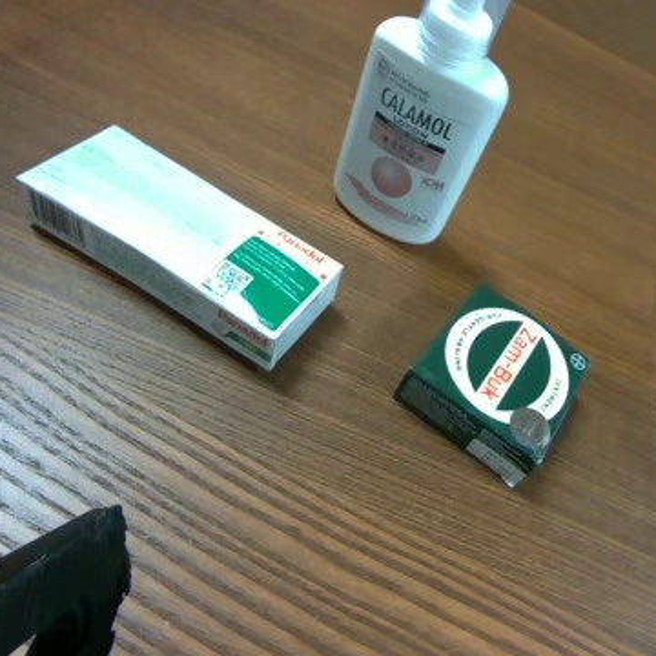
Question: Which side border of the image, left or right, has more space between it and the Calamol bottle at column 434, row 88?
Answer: left

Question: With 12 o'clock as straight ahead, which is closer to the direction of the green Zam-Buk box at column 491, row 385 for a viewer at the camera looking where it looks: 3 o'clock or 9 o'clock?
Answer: 3 o'clock

